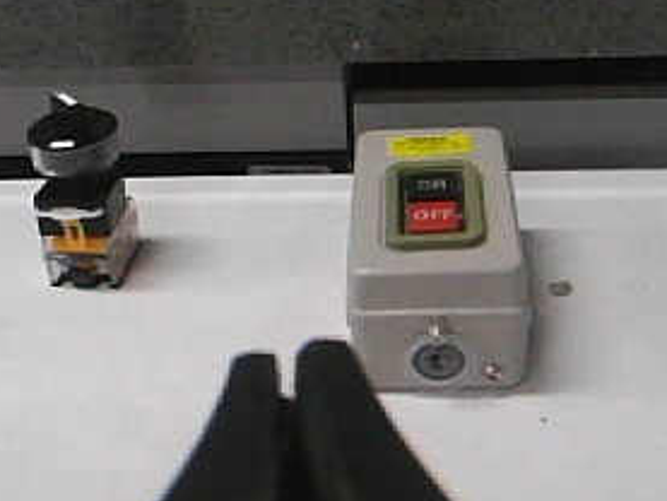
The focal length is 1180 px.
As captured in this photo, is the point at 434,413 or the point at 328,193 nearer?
the point at 434,413

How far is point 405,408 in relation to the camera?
1.318ft

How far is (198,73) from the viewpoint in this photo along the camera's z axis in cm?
52.2

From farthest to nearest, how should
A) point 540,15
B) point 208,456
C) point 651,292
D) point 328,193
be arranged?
point 328,193 → point 540,15 → point 651,292 → point 208,456

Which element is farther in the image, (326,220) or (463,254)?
(326,220)

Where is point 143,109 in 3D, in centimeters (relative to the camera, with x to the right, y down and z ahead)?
(-8.7, -6.4, 53.6)

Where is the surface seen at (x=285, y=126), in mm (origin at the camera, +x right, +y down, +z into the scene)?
(-22, -56, 538)

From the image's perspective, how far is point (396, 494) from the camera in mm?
87

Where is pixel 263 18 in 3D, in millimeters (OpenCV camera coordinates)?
(-29, -98, 495)

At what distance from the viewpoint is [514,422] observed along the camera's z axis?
0.393 meters

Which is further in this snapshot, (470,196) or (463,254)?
(470,196)

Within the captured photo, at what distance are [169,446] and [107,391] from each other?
0.126 feet

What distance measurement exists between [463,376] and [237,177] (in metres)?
0.190

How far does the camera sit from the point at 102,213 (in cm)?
45.0

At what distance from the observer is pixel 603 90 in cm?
51.8

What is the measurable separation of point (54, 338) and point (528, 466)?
0.180 meters

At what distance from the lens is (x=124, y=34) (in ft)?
1.650

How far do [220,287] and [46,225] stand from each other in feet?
0.234

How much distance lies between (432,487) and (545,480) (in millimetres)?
292

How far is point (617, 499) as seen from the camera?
363mm

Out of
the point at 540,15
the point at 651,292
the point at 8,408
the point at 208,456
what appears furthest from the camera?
the point at 540,15

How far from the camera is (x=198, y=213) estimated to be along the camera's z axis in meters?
0.516

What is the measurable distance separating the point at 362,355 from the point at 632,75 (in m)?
0.203
